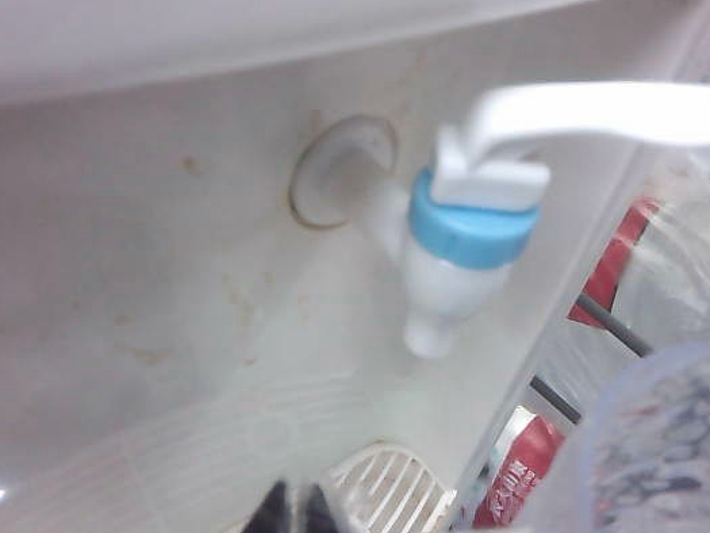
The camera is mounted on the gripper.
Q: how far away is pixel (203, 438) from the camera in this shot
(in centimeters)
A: Close to 19.7 cm.
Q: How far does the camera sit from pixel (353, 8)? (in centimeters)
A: Looks like 7.0 cm.
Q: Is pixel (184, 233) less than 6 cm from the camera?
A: No
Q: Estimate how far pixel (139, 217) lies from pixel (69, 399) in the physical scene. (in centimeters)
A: Looks like 5.3 cm.
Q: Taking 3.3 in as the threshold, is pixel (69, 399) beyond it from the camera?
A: Yes
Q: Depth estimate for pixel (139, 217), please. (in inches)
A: Its depth is about 5.0 in.
